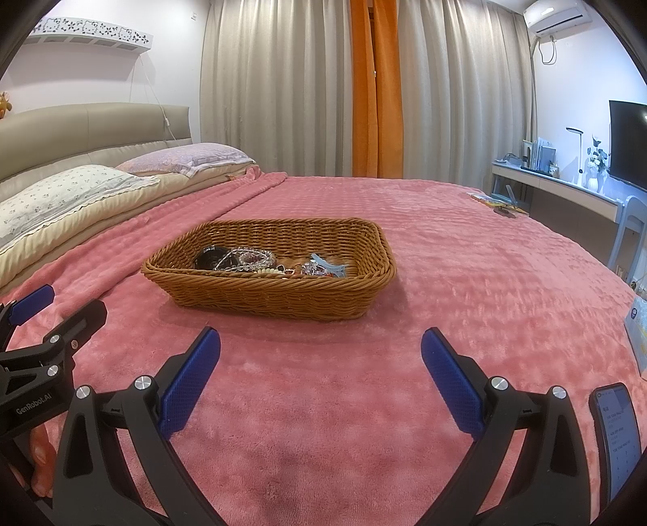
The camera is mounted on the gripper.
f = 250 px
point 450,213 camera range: 65.2 cm
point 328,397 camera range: 16.7 cm
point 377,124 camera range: 174.9 cm
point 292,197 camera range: 84.9 cm
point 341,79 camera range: 160.9 cm
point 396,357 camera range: 20.0 cm
